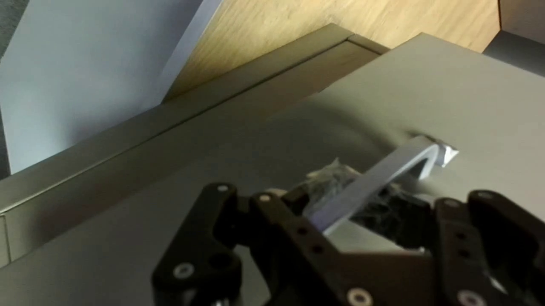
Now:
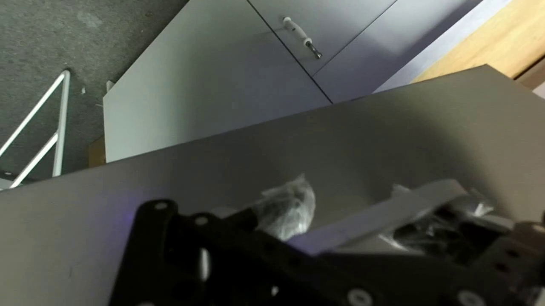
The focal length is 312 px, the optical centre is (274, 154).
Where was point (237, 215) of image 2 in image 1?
on the gripper
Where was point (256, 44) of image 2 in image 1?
out of view
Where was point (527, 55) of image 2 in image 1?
out of view
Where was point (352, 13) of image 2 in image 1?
out of view
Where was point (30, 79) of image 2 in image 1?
out of view
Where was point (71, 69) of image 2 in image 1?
out of view
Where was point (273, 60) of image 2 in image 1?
out of view
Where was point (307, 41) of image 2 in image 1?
out of view
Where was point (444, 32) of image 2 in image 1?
out of view
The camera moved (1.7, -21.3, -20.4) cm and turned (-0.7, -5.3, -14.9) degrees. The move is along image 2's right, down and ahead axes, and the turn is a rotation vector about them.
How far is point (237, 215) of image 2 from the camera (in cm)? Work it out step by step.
Match in image 1: it moves with the camera, so can't triangulate
Depth ≈ 11.2 cm
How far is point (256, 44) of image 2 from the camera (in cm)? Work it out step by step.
Match in image 1: out of view, so can't triangulate
Depth ≈ 60.3 cm
